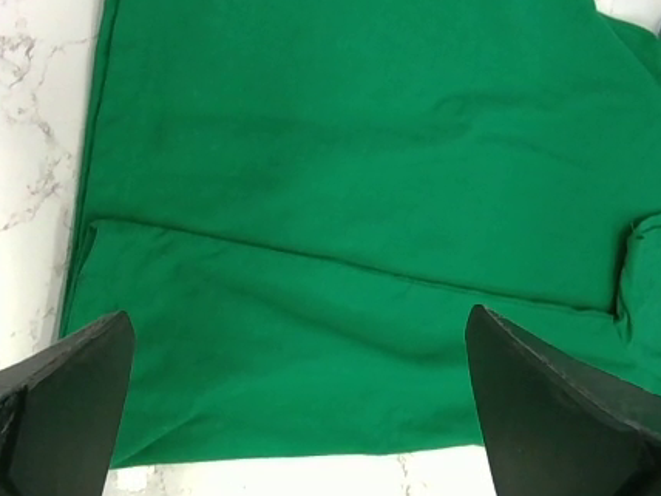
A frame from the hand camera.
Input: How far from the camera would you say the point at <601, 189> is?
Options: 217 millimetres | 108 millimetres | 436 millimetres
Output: 436 millimetres
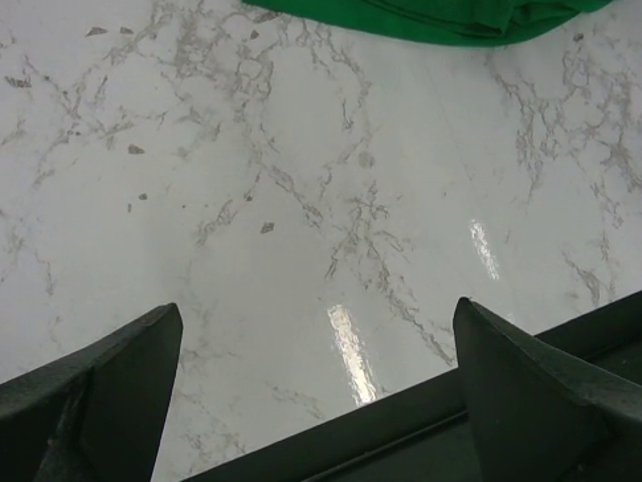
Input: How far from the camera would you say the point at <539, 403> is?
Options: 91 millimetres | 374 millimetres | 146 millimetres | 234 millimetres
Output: 91 millimetres
